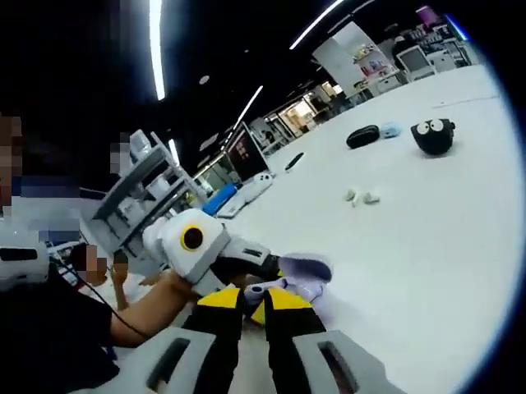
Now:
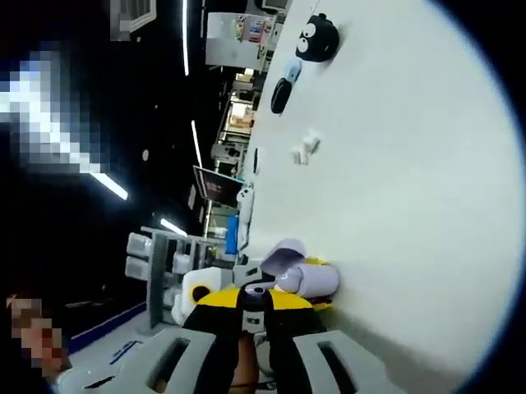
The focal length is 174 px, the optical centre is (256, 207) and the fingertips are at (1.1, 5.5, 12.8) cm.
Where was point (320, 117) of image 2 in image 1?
[393, 184]
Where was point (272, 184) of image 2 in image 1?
[303, 193]
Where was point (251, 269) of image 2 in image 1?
[251, 249]
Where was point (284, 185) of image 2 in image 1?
[317, 204]
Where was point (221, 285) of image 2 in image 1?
[213, 242]
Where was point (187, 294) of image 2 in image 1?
[179, 232]
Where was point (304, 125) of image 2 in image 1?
[372, 178]
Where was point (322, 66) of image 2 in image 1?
[422, 153]
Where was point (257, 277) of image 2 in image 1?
[257, 261]
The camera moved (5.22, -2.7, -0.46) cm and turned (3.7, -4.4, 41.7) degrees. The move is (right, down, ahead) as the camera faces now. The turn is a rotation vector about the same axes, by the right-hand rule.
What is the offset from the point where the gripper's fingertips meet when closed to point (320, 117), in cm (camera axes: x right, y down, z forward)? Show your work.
Match in image 1: (393, 184)
Lens distortion: too large to triangulate
Depth by eye ≈ 16.5 cm
Right of the camera ≈ 7.1 cm
Down from the camera ≈ -10.0 cm
Offset = (right, down, depth) - fingertips = (7.1, -10.0, 16.5) - (1.1, 5.5, 12.8) = (6.0, -15.5, 3.7) cm
Between the fingers? no
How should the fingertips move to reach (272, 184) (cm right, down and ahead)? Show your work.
Match in image 1: (303, 193)
Lens distortion: small
Corrected for the turn = (303, 193) rotated by (-3.7, 4.4, -41.7) degrees = (298, 170)
Shift in x = 298 - 272 = 26 px
Pixels from centre = 298 - 256 = 42 px
Depth = (focal length · move right - pixels from centre · move ahead) / shift = (174 · 5.22 - 42 · (-0.46)) / 26 = (908.28 - (-19.32)) / 26 = 927.6 / 26 = 35.7 cm
Right of the camera = (x - centre x) · depth / focal length = (272 - 256) · 35.7 / 174 = 3.3 cm
Down from the camera = (y - centre y) · depth / focal length = (184 - 207) · 35.7 / 174 = -4.7 cm
Offset = (right, down, depth) - fingertips = (3.3, -4.7, 35.7) - (1.1, 5.5, 12.8) = (2.2, -10.2, 22.9) cm
Between the fingers? no
